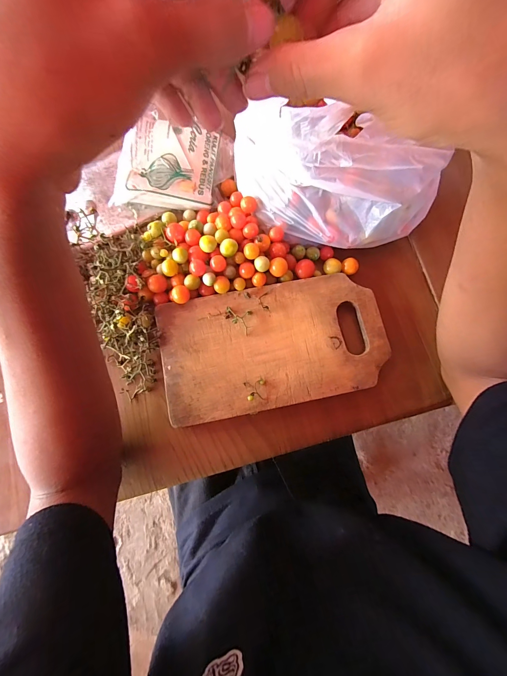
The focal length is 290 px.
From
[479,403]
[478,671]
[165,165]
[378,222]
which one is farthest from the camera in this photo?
[165,165]

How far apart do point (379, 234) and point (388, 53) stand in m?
0.235

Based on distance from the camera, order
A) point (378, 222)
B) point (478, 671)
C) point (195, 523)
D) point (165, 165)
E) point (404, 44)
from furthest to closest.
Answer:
point (195, 523) > point (165, 165) > point (378, 222) > point (478, 671) > point (404, 44)

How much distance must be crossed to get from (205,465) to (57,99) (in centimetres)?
29.9

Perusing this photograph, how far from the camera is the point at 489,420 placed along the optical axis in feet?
0.782

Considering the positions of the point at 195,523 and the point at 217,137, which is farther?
the point at 195,523

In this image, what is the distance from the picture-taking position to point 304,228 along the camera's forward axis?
0.333m

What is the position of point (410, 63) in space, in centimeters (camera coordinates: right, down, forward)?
(5.5, -9.6, 10.2)

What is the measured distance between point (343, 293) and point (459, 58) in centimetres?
24.5

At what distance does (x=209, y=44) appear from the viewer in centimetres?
11.2

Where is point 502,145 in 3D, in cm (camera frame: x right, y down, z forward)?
(9.4, -7.3, 11.1)

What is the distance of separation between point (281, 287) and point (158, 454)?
225 millimetres

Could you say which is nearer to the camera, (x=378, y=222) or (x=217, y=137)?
(x=378, y=222)

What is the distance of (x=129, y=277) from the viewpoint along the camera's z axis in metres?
0.312

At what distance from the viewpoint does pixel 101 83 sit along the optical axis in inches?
3.89

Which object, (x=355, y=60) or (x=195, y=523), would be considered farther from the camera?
(x=195, y=523)

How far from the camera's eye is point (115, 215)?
13.91 inches

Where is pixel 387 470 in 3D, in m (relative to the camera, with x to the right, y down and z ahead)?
(0.469, 0.464, 1.020)

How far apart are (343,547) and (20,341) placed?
12.93 inches

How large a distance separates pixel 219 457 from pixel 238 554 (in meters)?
0.099

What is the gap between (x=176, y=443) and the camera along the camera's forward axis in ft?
1.016

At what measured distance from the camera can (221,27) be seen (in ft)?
0.367

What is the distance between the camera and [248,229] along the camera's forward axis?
32.8cm
